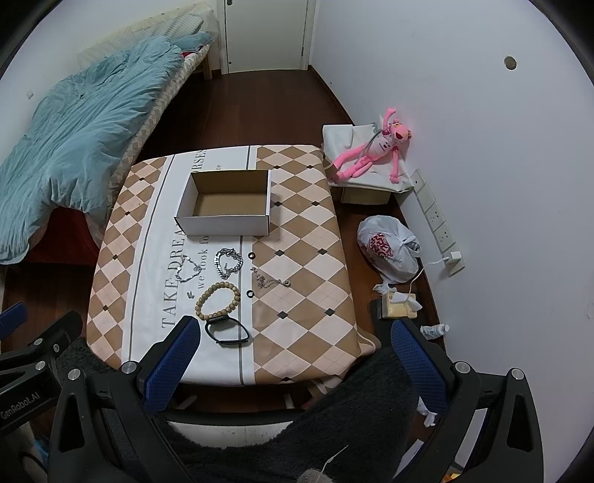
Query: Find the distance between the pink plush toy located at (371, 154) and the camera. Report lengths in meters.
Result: 0.905 meters
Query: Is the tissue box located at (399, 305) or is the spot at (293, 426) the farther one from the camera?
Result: The tissue box located at (399, 305)
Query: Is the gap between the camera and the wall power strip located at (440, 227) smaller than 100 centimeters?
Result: Yes
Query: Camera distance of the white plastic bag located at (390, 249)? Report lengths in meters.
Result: 0.760 meters
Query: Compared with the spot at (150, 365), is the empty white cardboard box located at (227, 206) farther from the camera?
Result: Yes
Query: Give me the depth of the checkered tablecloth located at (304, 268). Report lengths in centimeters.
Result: 42.9 centimeters
